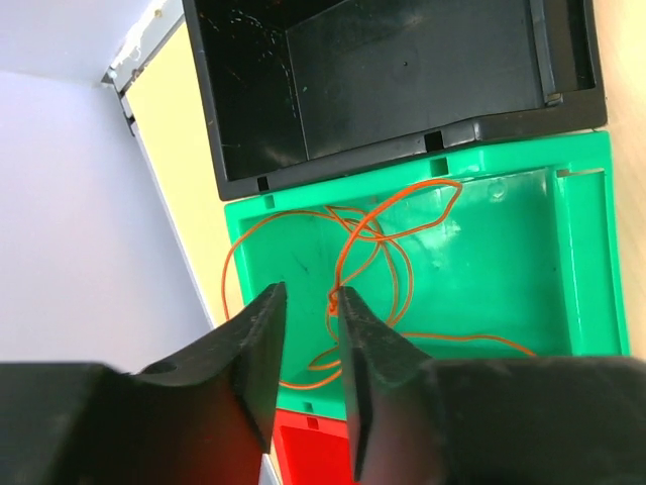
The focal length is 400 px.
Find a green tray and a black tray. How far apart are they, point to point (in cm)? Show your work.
Green tray: at (519, 267), depth ~ 21.3 cm
Black tray: at (321, 90), depth ~ 25.7 cm
Difference across the image ~ 15.6 cm
Depth difference = 25.7 - 21.3 = 4.4 cm
Straight-line distance = sqrt(difference across the image**2 + depth difference**2) = sqrt(15.6**2 + 4.4**2) = 16.2 cm
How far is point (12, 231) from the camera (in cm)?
31.6
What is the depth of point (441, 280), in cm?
23.8
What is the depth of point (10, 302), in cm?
30.0
